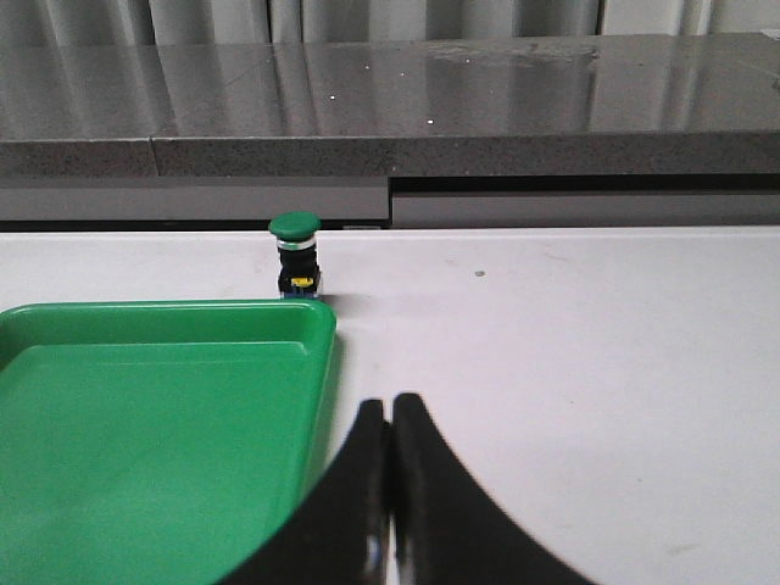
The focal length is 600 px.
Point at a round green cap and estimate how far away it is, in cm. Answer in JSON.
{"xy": [296, 226], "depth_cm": 43.9}
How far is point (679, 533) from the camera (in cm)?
29.5
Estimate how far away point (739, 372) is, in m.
0.399
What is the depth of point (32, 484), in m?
0.333
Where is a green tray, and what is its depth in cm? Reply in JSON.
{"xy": [159, 421], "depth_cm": 37.4}
